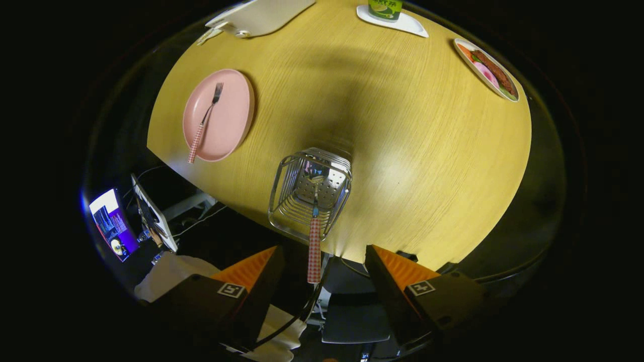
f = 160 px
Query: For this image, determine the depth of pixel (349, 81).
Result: 19.3 centimetres.
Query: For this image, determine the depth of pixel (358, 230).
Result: 28.6 centimetres.
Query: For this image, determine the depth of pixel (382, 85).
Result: 18.7 centimetres.
